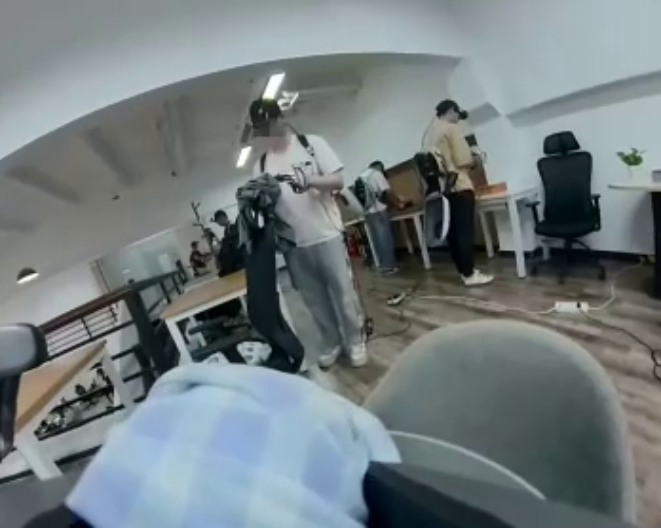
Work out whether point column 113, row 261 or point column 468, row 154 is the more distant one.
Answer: point column 113, row 261
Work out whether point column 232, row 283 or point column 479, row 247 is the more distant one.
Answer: point column 479, row 247
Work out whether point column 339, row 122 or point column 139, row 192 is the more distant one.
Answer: point column 139, row 192
